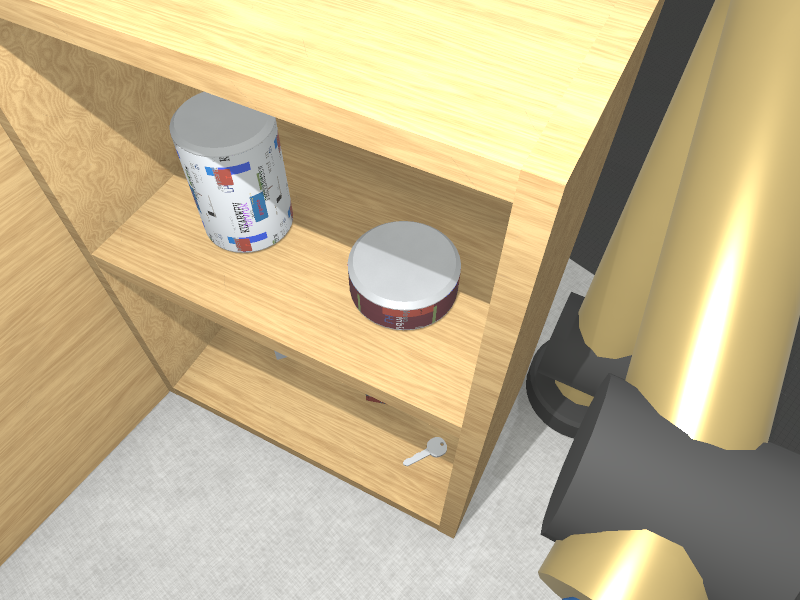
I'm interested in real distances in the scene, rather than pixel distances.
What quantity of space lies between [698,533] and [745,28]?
25.8 centimetres

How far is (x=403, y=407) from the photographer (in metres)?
0.443

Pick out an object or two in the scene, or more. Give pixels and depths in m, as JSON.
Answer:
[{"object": "key", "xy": [430, 450], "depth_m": 0.656}]

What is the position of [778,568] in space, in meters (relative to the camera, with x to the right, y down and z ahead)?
(0.161, 0.114, 0.264)

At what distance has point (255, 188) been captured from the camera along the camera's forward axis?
0.455 meters

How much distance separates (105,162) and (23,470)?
0.299 m

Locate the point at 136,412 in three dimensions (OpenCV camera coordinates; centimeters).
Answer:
(-28.6, 12.2, 67.6)

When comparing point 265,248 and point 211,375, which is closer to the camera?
point 265,248

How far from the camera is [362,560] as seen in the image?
0.612 m

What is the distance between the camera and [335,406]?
688mm

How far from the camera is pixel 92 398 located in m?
0.603

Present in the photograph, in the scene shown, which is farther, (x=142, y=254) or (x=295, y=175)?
(x=295, y=175)

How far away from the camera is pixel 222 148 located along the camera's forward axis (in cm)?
42.1

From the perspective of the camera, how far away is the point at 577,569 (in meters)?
0.283

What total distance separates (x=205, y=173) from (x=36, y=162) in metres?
0.114

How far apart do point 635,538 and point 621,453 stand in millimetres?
38

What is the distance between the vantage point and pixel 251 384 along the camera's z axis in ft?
2.304
